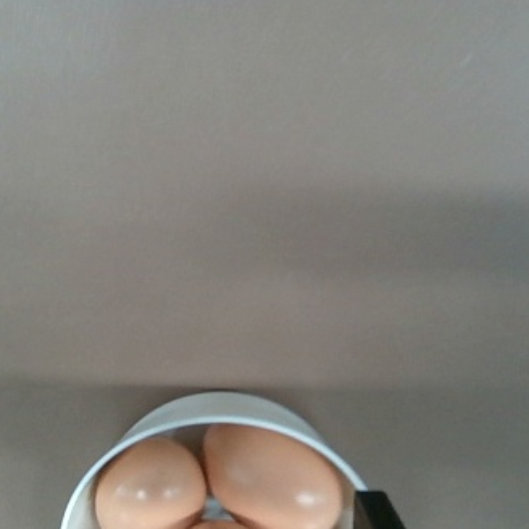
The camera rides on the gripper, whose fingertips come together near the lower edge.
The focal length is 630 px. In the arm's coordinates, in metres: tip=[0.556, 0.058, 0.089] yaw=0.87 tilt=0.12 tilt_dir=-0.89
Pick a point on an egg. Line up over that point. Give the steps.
Egg: at (271, 483)
Spot straight below the gripper: (187, 414)
Error right in the picture ~ 0.028 m
Error up in the picture ~ -0.019 m
Picture right, in the arm's axes = (cos(yaw), sin(yaw)) = (cos(0.87), sin(0.87)) = (0.645, 0.764)
Picture up, in the arm's axes = (-sin(yaw), cos(yaw)) = (-0.764, 0.645)
Move = error right * picture right + error up * picture up = 0.028 * (0.645, 0.764) + (-0.019) * (-0.764, 0.645) = (0.033, 0.009) m
Target = tip + move = (0.556, 0.058) + (0.033, 0.009) = (0.589, 0.067) m
Length of the move = sqrt(0.033**2 + 0.009**2) = 0.034 m
Lined up before the move (within 0.02 m)? 0.034 >= 0.02, so no
